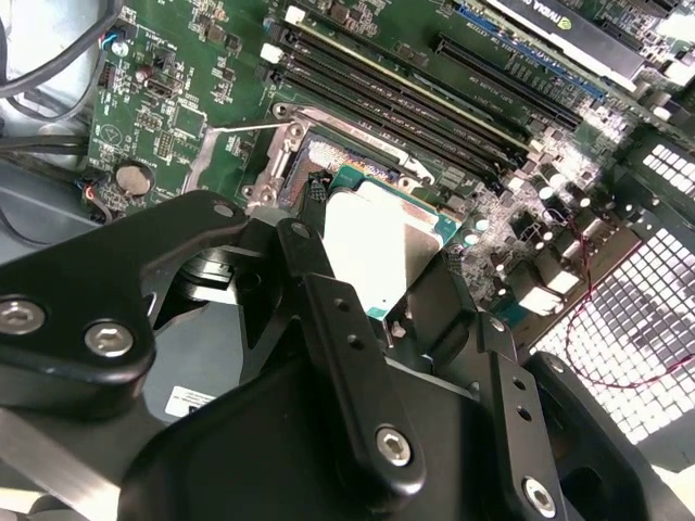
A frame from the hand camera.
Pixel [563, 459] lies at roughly 10 cm from the camera.
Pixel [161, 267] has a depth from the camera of 9 cm.
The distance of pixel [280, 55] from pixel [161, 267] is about 16 cm.
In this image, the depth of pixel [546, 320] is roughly 28 cm.
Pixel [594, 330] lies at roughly 25 cm from the camera.
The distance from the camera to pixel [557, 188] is 26 cm.
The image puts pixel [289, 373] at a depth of 8 cm.
